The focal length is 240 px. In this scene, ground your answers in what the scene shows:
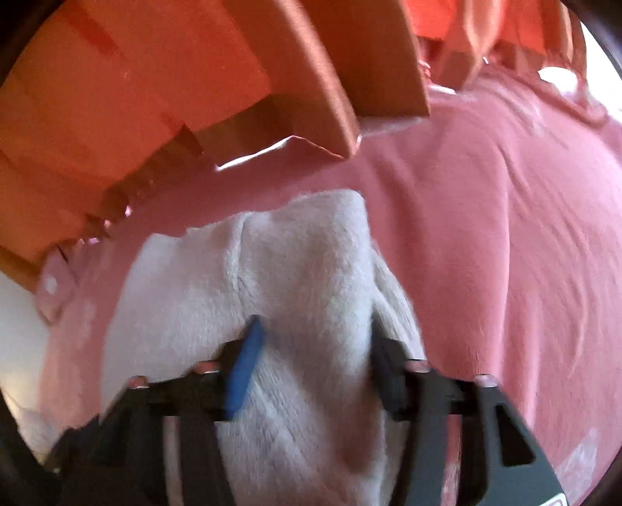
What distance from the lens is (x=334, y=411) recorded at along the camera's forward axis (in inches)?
3.67

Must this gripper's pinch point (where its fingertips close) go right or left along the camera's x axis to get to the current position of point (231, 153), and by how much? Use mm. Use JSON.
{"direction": "left", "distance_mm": 136}

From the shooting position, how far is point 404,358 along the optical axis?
8.8cm

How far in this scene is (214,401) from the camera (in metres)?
0.065

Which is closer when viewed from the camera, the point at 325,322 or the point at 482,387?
the point at 482,387

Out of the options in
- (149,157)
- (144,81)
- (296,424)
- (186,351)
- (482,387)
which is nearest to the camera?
(482,387)

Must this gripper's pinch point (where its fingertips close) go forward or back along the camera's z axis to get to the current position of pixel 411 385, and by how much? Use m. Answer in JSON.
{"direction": "back", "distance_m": 0.053}

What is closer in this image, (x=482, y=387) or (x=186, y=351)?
(x=482, y=387)

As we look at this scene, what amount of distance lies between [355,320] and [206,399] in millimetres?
73

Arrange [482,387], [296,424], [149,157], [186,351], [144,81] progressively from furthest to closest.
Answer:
[149,157], [144,81], [186,351], [296,424], [482,387]

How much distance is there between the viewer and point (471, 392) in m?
0.066

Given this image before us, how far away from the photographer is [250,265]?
0.151m

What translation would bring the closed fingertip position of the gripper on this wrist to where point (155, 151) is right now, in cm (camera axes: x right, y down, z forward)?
(-29.6, -22.9, 21.9)

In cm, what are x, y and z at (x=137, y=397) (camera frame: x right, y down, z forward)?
(-6.5, 5.3, 5.9)

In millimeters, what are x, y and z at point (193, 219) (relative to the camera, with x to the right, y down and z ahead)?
(-187, -55, 339)

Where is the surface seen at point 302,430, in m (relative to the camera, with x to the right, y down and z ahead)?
(-0.005, 0.081, 0.090)

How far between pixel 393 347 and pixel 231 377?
6.8 cm

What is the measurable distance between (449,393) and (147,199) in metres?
0.584

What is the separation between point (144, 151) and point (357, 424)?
49.7 centimetres

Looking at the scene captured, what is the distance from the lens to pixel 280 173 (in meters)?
0.316

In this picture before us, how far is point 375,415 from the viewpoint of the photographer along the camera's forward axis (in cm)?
8.8

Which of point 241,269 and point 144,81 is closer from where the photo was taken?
point 241,269

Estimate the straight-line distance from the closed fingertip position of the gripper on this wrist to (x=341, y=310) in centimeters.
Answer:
2.4

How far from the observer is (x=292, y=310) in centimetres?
12.4

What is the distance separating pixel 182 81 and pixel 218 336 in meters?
0.328

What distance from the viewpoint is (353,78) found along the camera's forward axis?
237 millimetres
